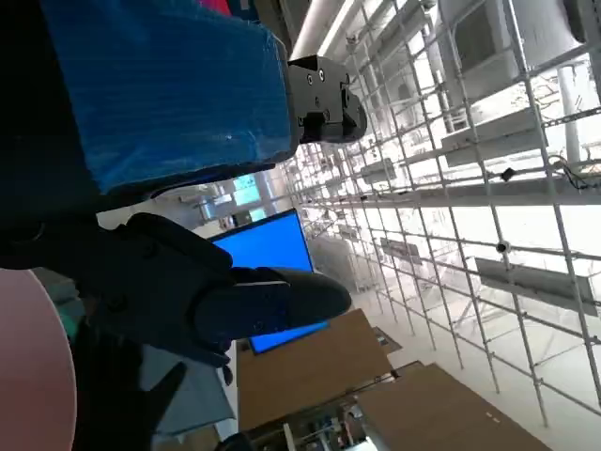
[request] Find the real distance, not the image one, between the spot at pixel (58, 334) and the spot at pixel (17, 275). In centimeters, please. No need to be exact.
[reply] about 6 centimeters
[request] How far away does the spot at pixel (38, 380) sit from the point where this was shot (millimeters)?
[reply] about 311 millimeters
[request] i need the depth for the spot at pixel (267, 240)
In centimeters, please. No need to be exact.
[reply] about 135 centimeters
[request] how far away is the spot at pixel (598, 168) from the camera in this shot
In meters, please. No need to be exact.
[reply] about 2.26 meters
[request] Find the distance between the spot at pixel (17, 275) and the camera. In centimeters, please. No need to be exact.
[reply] about 30 centimeters
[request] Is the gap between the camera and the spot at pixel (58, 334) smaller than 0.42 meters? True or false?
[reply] true
